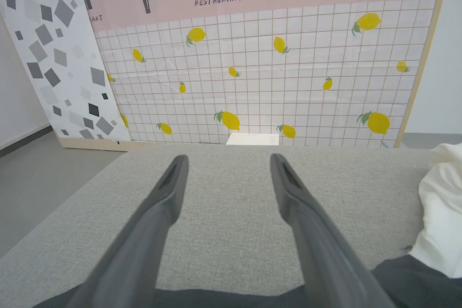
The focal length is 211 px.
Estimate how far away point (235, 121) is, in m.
0.969
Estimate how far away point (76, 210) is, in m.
0.329
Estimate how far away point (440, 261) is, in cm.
18.2
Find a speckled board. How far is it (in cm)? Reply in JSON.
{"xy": [60, 64], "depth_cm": 104.5}
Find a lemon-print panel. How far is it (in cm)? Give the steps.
Position in the image: (270, 85)
Edge pixels: (113, 91), (417, 71)
Span in the image = √((417 − 113)² + (91 − 71)²) = 305 px
True span ≈ 127.2 cm
Distance from the camera = focal length × true span ÷ span in the image = 211 × 127.2 ÷ 305 = 88.0 cm
